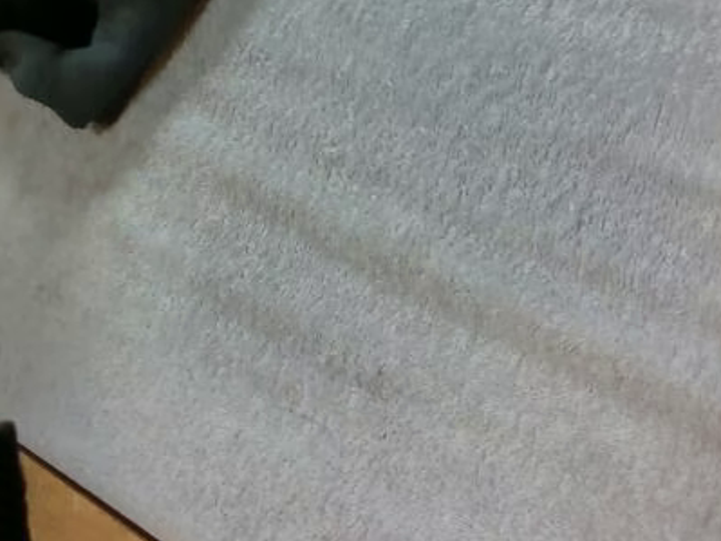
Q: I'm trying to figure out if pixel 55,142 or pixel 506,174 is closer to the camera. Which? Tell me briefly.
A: The nearer to the camera, of pixel 55,142 and pixel 506,174, is pixel 506,174.
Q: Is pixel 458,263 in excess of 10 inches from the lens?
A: yes
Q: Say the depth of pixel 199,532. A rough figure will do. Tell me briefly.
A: The z-distance from the camera to pixel 199,532 is 18 inches.
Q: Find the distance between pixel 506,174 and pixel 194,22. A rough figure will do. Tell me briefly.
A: The real-world distance between pixel 506,174 and pixel 194,22 is approximately 8 inches.
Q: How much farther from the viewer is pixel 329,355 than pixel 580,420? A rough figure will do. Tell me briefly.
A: The camera's distance to pixel 329,355 is greater than its distance to pixel 580,420 by 2 inches.
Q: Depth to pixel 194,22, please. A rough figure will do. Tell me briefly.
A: Measured from the camera, pixel 194,22 is 21 inches away.
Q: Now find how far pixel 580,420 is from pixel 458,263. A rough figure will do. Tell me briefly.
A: The distance separating pixel 458,263 and pixel 580,420 is roughly 3 inches.
